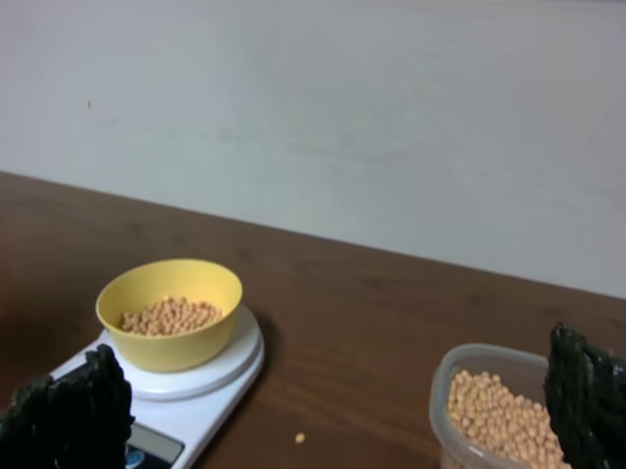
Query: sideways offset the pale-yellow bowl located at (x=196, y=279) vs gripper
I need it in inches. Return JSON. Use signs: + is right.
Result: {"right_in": -4.9}
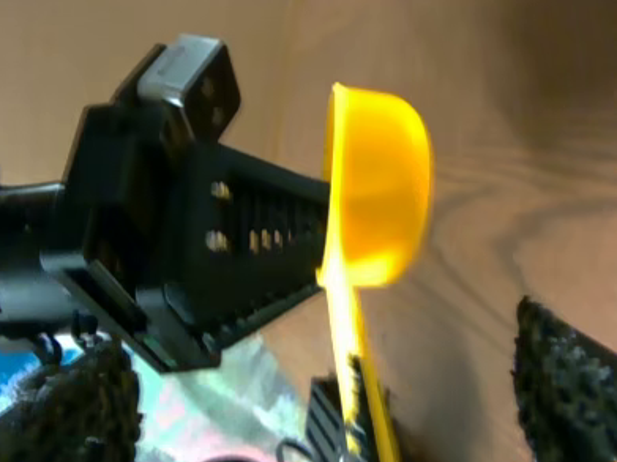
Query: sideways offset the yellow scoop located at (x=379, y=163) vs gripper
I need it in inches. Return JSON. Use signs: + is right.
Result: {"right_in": 0.8}
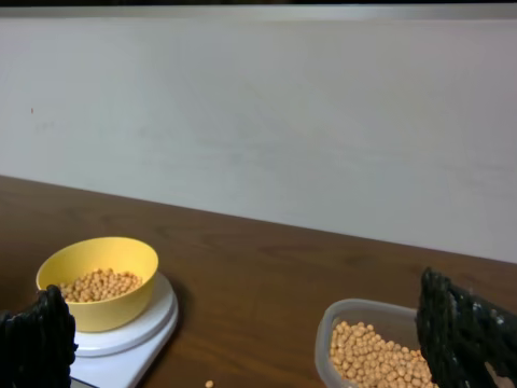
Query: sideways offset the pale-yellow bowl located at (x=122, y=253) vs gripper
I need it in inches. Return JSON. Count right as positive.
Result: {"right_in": -5.2}
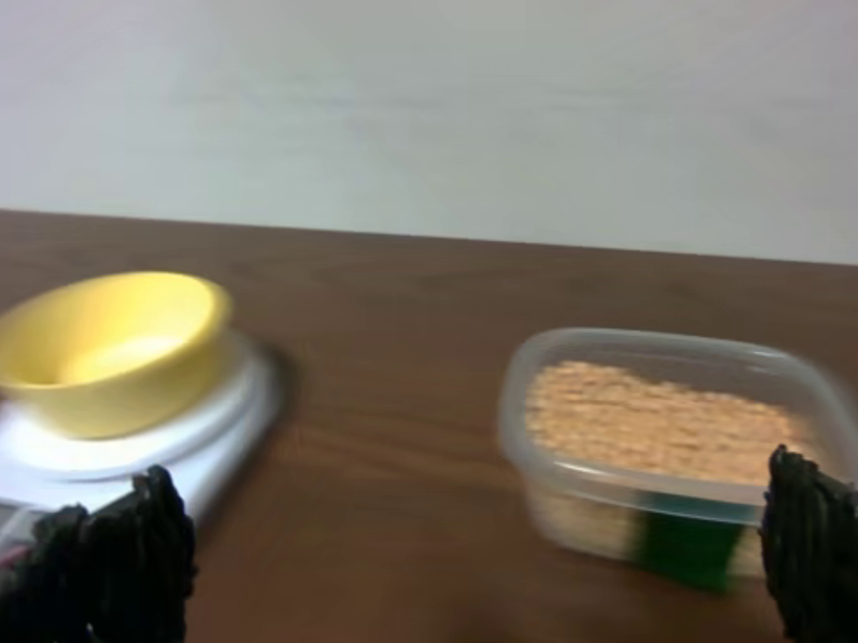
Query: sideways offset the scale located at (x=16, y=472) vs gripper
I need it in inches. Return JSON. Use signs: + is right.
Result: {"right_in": -9.4}
